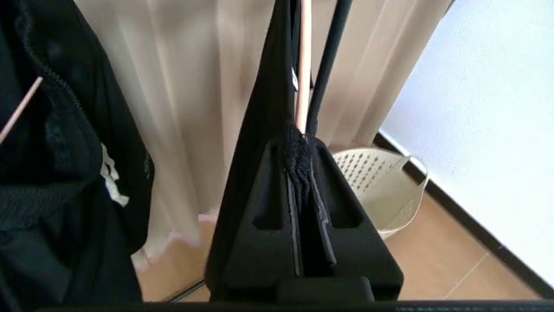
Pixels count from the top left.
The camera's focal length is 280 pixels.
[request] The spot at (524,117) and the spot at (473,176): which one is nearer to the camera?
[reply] the spot at (524,117)
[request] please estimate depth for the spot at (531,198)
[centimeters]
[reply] 111.0 cm
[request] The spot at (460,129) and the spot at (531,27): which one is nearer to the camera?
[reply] the spot at (531,27)
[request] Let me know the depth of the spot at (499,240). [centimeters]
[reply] 129.0 cm
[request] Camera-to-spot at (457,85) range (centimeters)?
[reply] 107.6 cm
